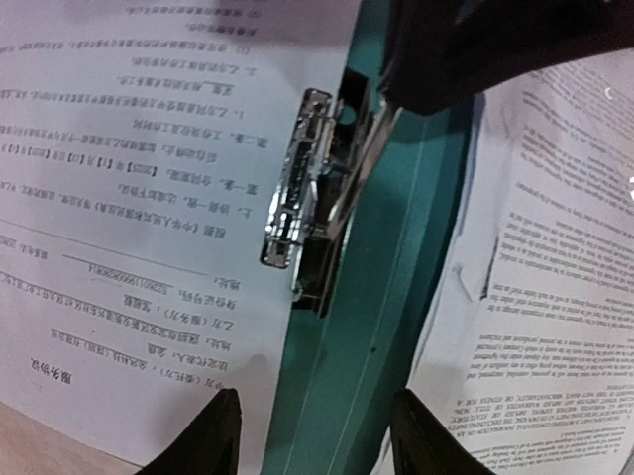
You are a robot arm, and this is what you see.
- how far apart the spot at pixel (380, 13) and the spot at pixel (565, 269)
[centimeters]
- 14.5 centimetres
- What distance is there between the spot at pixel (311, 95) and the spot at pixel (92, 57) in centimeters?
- 10.2 centimetres
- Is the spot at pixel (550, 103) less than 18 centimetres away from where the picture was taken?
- Yes
